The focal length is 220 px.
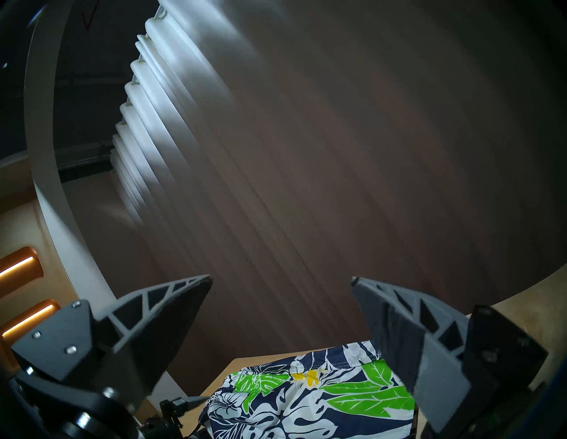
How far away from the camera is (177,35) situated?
3.665 ft

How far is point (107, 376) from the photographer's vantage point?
1.82 inches

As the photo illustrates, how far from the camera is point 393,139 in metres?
0.717

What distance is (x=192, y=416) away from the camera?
1.649ft

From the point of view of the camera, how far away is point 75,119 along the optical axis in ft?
5.944

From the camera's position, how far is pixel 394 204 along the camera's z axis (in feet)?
2.582

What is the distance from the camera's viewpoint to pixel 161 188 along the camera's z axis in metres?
1.605

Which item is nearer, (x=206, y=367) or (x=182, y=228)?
(x=182, y=228)

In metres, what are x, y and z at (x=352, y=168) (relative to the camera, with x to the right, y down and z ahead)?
(0.283, -0.194, 0.831)

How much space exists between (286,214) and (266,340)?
3.230ft

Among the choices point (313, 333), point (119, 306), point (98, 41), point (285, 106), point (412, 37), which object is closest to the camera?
point (119, 306)

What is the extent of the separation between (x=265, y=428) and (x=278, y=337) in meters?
1.167

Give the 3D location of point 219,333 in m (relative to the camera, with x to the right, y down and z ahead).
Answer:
(-0.529, 1.009, 1.792)

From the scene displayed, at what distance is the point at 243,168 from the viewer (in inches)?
44.38

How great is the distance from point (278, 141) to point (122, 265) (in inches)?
77.85

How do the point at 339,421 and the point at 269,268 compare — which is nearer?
the point at 339,421

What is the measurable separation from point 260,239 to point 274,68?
33.31 inches

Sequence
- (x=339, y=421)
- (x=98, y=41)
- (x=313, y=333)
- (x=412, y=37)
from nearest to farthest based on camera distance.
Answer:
(x=339, y=421)
(x=412, y=37)
(x=313, y=333)
(x=98, y=41)

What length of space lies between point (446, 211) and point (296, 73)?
2.548 ft

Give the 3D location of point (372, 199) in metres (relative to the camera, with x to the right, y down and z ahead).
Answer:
(0.359, -0.072, 0.825)

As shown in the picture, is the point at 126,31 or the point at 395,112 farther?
the point at 126,31

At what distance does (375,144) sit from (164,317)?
0.842 meters

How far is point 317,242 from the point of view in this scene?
1023 millimetres
